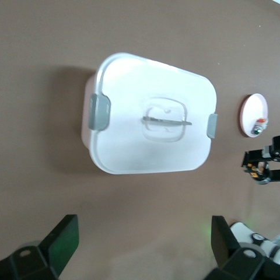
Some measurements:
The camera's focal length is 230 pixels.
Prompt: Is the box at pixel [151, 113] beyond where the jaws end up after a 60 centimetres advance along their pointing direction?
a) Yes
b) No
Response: b)

